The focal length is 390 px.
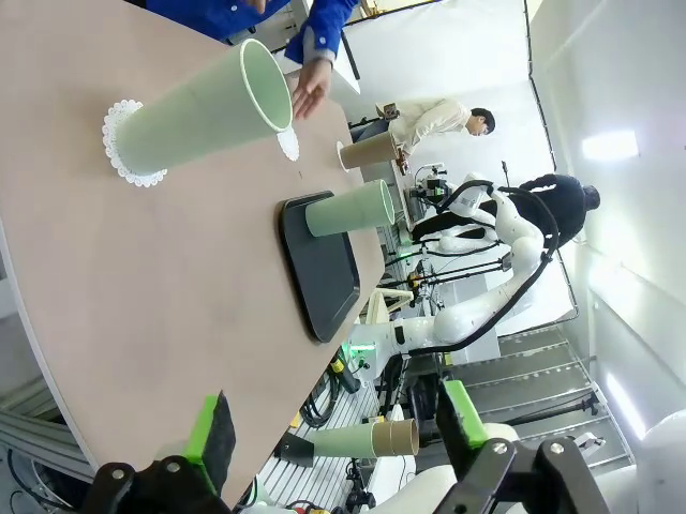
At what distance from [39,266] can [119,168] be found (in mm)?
133

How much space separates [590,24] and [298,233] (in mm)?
3672

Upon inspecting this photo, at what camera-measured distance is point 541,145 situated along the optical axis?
3.739 meters

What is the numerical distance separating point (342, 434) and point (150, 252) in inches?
25.68

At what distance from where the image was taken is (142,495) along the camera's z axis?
8.0 cm

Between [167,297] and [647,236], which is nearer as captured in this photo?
[167,297]

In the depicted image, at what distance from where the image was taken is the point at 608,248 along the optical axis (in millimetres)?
3166

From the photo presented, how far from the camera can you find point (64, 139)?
0.259 metres

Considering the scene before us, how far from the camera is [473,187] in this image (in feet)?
4.098

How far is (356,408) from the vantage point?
3.665 feet

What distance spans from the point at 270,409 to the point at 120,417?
0.825 ft

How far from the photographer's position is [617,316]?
10.031 ft

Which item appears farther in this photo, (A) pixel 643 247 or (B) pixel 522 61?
(B) pixel 522 61

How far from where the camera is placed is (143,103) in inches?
14.37

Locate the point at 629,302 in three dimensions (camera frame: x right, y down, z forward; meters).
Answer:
(2.648, 0.338, 2.812)

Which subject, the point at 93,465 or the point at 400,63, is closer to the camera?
the point at 93,465

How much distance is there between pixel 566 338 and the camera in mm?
3779

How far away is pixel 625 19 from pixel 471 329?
298.6 centimetres

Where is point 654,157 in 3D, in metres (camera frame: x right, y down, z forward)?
(2.428, -0.821, 2.184)

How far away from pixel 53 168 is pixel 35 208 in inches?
1.56

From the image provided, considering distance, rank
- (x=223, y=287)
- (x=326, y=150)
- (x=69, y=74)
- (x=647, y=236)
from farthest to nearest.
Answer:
1. (x=647, y=236)
2. (x=326, y=150)
3. (x=223, y=287)
4. (x=69, y=74)

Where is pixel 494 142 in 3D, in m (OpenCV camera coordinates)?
(1.670, -1.297, 3.761)

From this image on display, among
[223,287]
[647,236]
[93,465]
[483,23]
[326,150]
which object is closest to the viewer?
[93,465]
